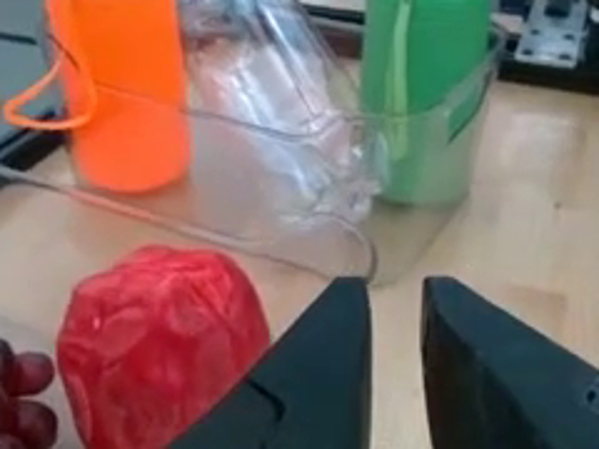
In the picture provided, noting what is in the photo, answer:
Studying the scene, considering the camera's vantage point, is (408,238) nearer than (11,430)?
No

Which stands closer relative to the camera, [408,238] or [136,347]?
[136,347]

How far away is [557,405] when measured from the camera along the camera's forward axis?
0.070m

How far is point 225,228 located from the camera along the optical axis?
0.476 m

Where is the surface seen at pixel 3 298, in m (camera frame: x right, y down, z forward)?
(-0.152, 0.037, 0.424)

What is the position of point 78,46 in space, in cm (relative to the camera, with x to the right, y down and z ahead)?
(-12.2, -9.9, 44.5)

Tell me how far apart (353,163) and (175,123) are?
0.400ft

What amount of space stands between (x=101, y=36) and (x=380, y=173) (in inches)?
6.79

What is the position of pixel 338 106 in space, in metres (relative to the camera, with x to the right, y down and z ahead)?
(0.022, -0.067, 0.455)

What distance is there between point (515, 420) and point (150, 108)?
0.428 m

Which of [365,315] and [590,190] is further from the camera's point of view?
[590,190]

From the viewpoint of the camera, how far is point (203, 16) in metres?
0.502

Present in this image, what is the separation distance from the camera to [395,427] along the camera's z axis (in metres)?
0.355

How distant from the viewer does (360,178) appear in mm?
443

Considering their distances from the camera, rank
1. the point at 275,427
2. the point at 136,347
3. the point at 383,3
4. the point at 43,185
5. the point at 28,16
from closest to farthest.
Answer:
the point at 275,427 < the point at 136,347 < the point at 383,3 < the point at 43,185 < the point at 28,16

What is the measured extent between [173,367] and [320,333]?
197mm

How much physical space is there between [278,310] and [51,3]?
211mm

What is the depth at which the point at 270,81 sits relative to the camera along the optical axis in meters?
0.474

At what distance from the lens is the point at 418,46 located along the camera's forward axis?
43.8cm

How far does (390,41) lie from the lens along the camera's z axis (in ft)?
1.456

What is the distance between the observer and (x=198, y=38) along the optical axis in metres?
0.504

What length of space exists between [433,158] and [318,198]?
7.2cm

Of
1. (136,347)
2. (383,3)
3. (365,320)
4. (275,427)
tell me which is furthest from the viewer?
(383,3)
